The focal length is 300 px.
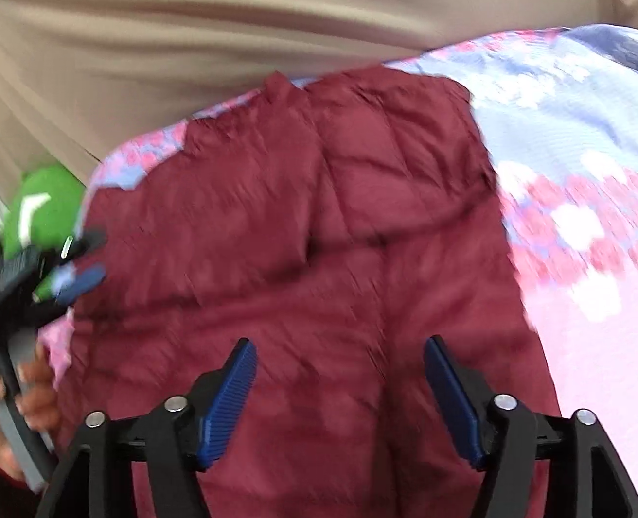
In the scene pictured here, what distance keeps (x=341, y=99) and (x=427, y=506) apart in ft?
1.045

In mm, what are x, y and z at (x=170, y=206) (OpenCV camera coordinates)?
(-190, -67, 349)

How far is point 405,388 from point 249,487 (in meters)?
0.116

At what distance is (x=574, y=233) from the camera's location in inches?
6.49

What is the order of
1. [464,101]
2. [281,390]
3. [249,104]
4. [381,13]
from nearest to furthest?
[281,390] < [464,101] < [381,13] < [249,104]

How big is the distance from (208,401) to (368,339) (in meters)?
0.123

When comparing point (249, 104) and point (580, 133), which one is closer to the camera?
point (580, 133)

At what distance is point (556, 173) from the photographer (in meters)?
0.195

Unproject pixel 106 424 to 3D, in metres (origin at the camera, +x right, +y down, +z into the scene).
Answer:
(-0.068, 0.050, 0.066)

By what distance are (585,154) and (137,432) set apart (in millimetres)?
360

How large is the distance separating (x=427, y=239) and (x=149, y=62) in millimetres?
509

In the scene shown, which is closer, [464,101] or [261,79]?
[464,101]

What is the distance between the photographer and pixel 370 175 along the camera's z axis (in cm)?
22.9

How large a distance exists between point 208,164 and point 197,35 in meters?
0.227

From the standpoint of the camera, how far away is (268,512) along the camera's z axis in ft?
0.420

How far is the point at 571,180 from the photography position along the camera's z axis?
185mm

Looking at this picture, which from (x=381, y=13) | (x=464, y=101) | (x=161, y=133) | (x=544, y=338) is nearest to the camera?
(x=544, y=338)

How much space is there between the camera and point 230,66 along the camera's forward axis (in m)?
0.396

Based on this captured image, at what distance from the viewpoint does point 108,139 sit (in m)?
0.496

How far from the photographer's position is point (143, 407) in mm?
216

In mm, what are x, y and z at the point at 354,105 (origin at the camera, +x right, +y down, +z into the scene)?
(31, -142, 251)

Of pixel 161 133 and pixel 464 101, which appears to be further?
pixel 161 133

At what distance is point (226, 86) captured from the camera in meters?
0.430
